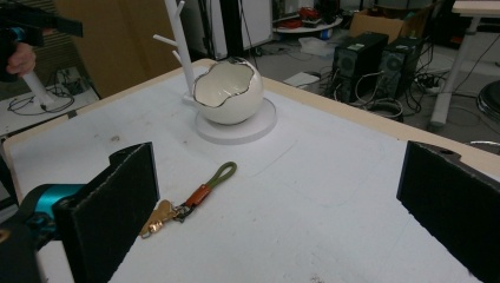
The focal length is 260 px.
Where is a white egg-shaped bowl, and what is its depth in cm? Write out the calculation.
Pixel: (231, 104)
Opposite edges: (202, 115), (256, 70)
Size in pixels = √((256 − 202)² + (115 − 70)²) = 70 px
Real size ≈ 12.5 cm
Depth = focal length × real size ÷ size in pixels = 260 × 12.5 ÷ 70 = 46.4 cm
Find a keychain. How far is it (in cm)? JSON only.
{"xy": [168, 212], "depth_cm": 34.5}
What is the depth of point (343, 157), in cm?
41.3
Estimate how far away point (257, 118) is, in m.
0.502
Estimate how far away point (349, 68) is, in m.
1.619
